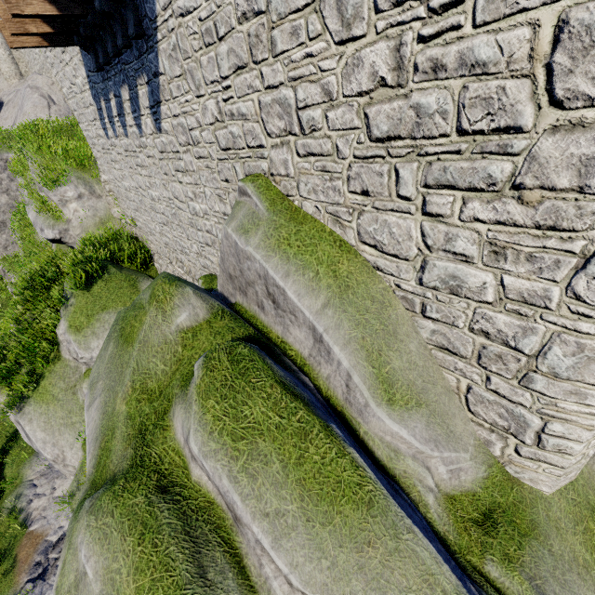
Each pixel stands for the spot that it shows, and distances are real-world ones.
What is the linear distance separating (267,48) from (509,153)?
10.6ft

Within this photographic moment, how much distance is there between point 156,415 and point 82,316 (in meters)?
10.3

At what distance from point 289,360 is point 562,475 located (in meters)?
3.78

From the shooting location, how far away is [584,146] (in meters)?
2.13

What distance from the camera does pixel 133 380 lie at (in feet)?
13.5

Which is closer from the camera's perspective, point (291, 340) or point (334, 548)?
point (334, 548)

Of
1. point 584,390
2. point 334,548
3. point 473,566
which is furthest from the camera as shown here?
point 473,566

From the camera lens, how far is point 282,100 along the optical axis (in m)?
4.04

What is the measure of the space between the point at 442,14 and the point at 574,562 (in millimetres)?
6283

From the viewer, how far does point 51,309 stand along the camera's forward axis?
12.6 m

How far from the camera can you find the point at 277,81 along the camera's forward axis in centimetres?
394

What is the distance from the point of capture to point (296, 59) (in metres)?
3.57

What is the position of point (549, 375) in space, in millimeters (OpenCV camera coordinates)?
(2610, 803, 3076)

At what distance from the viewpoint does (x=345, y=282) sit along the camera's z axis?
13.6 feet

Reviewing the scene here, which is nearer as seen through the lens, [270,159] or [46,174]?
[270,159]

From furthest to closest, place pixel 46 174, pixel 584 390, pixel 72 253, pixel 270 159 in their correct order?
pixel 46 174
pixel 72 253
pixel 270 159
pixel 584 390

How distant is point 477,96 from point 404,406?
3.42 metres

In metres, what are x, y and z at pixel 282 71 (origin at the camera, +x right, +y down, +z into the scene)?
(-0.20, -2.90, 3.81)

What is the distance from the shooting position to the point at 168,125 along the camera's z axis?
695 centimetres

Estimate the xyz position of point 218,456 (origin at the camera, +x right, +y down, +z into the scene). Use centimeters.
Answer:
(-77, 154, 288)

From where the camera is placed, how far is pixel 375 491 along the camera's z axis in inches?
109

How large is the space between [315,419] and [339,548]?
42.2 inches

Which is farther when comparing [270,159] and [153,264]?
[153,264]
